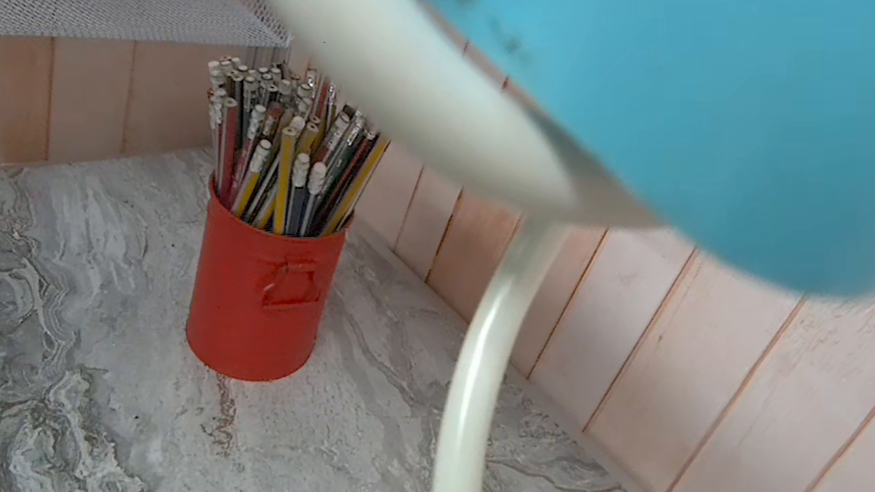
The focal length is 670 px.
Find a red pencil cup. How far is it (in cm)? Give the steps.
Pixel: (259, 293)
Opposite edges: (196, 275), (323, 309)
Size in the image = sqrt((323 - 196)**2 + (309 - 275)**2) = 131 px
Actual size ~ 8.4 cm
Depth = focal length * actual size / size in the image = 670 * 8.4 / 131 = 43.0 cm
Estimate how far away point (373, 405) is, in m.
0.486
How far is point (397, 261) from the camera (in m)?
0.661
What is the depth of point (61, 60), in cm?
59.5
